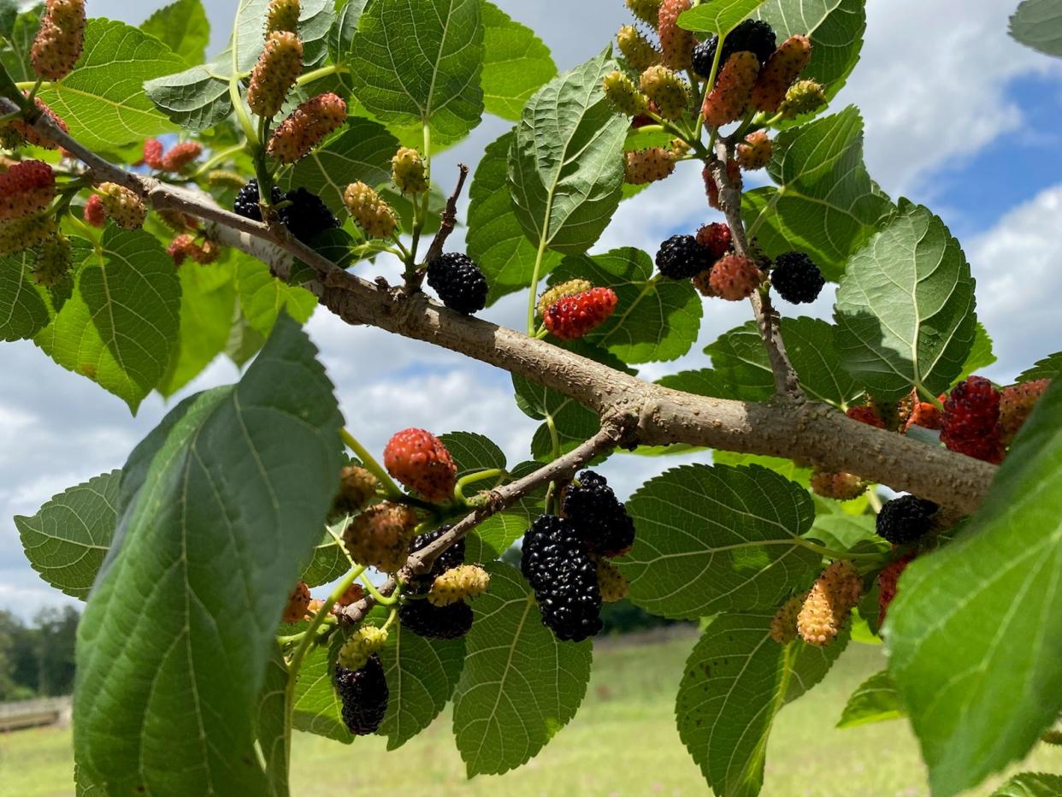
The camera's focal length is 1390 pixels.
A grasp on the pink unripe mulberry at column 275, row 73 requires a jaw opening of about 9 mm.
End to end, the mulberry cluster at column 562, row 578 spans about 26 mm.
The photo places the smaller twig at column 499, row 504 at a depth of 267 mm.
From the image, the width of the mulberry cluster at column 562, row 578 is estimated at 13 mm.
